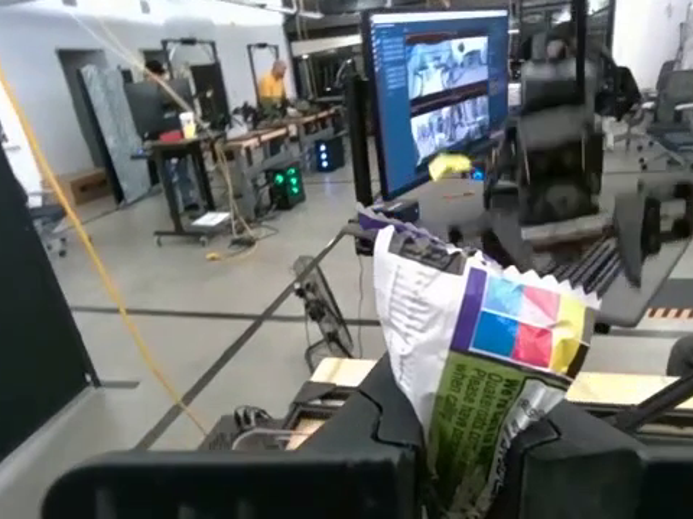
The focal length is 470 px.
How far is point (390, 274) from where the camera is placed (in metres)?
0.076

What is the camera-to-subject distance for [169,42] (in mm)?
4183

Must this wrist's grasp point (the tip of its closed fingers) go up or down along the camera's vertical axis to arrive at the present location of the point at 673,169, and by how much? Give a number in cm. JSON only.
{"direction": "up", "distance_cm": 8.7}

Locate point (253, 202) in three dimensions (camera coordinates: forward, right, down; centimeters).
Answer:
(417.5, -80.0, -49.7)

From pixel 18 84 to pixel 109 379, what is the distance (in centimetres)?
371.5

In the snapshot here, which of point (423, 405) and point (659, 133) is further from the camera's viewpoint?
point (659, 133)

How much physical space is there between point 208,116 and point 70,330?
224.0cm

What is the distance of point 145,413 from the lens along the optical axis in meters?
2.152

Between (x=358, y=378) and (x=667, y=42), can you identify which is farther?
(x=667, y=42)

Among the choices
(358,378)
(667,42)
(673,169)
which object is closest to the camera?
(673,169)

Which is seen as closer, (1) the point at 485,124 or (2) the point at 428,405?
(2) the point at 428,405

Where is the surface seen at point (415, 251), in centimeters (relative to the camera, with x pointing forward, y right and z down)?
(7.6, 1.1, -0.1)

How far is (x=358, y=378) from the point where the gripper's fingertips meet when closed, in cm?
77.4

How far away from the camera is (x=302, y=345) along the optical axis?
2.465 metres

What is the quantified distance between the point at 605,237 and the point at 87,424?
234.4 cm

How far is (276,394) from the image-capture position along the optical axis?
2125 mm

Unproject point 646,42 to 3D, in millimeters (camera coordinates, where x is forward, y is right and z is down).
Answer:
(4545, 3081, -2239)

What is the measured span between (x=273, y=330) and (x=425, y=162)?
1701mm

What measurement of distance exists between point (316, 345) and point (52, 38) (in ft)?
14.870

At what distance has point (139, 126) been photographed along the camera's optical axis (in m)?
3.565

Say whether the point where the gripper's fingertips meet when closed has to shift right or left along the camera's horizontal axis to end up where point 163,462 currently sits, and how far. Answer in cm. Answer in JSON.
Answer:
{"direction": "left", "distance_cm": 3.3}

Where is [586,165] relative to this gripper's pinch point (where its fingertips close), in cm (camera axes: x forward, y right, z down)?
(22.9, 16.1, -9.2)

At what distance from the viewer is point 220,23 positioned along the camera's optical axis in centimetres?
470.7

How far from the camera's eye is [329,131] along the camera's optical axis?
17.603ft

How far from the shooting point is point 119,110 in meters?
4.485

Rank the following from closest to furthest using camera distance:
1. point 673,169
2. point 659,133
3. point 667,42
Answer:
point 673,169, point 659,133, point 667,42

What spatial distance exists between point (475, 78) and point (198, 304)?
90.05 inches
